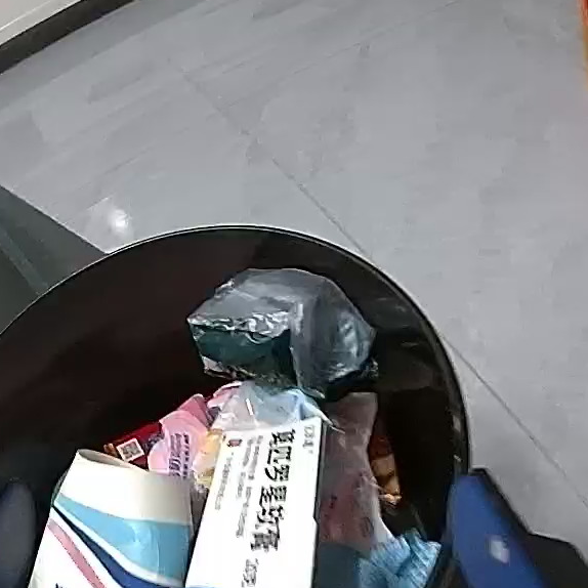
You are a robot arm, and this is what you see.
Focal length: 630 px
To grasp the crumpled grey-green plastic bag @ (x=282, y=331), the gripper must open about 4.9 cm.
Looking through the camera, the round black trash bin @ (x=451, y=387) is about 19.7 cm away.
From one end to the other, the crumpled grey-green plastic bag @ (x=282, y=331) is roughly 7.5 cm.
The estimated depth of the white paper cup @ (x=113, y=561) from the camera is 23.0 cm.
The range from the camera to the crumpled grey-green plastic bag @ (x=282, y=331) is 24.0 cm.
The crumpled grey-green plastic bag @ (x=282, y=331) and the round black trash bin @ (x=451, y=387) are 7.0 cm apart.
